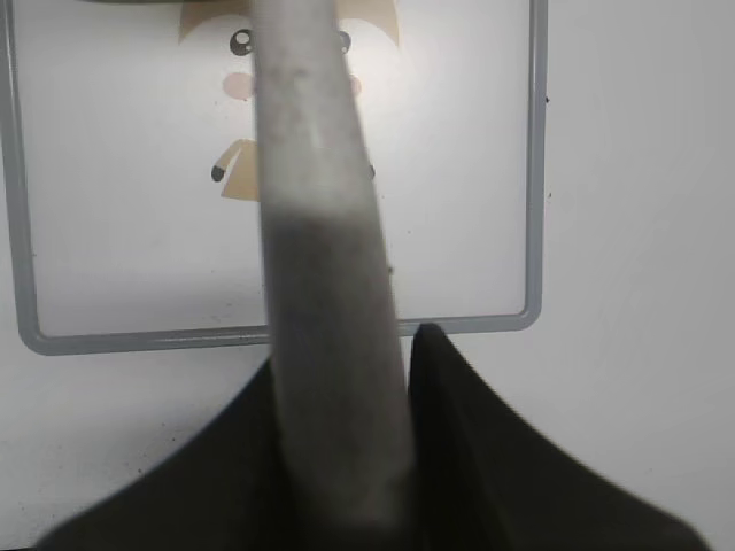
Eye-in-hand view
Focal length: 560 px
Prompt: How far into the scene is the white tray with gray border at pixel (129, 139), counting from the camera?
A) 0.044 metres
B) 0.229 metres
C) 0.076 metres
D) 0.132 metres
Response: B) 0.229 metres

